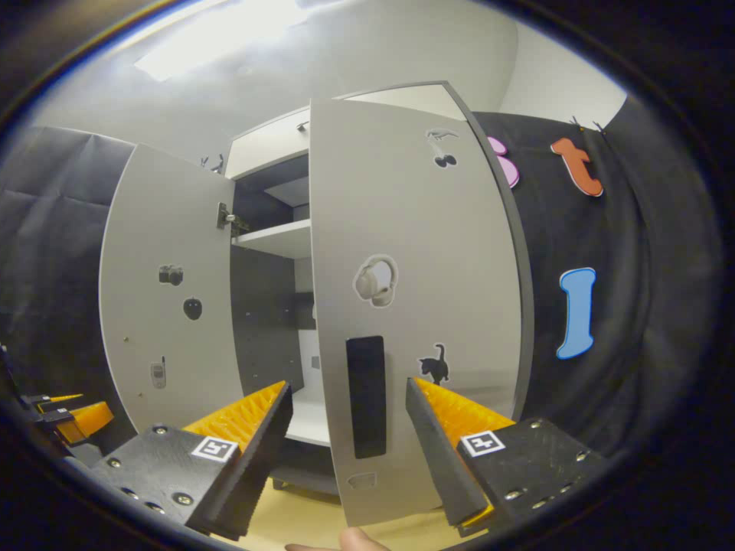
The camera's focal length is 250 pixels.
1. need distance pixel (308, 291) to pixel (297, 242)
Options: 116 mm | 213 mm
213 mm
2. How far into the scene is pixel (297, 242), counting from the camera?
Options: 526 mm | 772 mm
526 mm
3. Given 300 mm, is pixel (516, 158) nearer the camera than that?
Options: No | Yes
No
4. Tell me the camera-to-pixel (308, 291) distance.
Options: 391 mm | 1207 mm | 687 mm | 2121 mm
687 mm
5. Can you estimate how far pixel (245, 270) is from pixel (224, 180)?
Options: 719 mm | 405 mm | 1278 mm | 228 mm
228 mm
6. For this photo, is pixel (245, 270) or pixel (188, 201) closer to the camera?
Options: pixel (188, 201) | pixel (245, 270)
pixel (188, 201)
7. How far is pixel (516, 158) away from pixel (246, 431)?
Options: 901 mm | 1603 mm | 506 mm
901 mm
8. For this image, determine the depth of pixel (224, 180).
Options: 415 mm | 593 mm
415 mm
